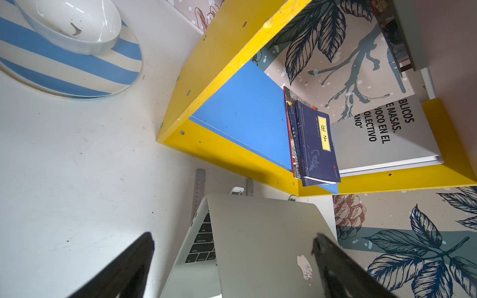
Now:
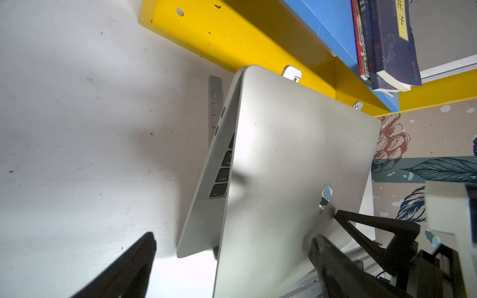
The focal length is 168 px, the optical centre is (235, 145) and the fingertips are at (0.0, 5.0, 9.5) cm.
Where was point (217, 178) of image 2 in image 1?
[190, 250]
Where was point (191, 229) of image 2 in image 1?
[170, 286]
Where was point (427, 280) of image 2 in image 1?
out of view
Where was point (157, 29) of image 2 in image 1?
[166, 143]
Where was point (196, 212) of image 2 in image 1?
[175, 274]
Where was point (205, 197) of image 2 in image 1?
[181, 263]
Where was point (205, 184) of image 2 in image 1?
[183, 254]
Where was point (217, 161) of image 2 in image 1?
[191, 240]
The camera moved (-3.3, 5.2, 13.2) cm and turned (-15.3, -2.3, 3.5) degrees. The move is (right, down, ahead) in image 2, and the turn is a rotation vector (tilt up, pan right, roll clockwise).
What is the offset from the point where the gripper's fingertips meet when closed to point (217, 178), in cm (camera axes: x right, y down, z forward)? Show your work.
In image 1: (190, 250)
Lens distortion: small, but non-square pixels can throw off triangulation
Estimated depth ~ 15.9 cm
Right of the camera ~ -1.8 cm
Down from the camera ~ 2.9 cm
From the fingertips = (right, down, depth) - fingertips = (-1.8, 2.9, 15.9) - (0.0, 5.0, 9.5) = (-1.8, -2.1, 6.4) cm
Would the fingertips close on that exact spot? no
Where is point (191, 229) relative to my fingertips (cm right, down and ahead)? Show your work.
In image 1: (170, 286)
Lens distortion: small
Without the rotation = (170, 286) rotated by (15.3, 2.3, -3.5) degrees = (193, 224)
Shift in y = 224 - 229 = -5 px, too small to triangulate
Estimated depth ~ 18.4 cm
Right of the camera ~ -4.8 cm
Down from the camera ~ 8.6 cm
From the fingertips = (right, down, depth) - fingertips = (-4.8, 8.6, 18.4) - (0.0, 5.0, 9.5) = (-4.8, 3.6, 8.9) cm
Would the fingertips close on that exact spot? no
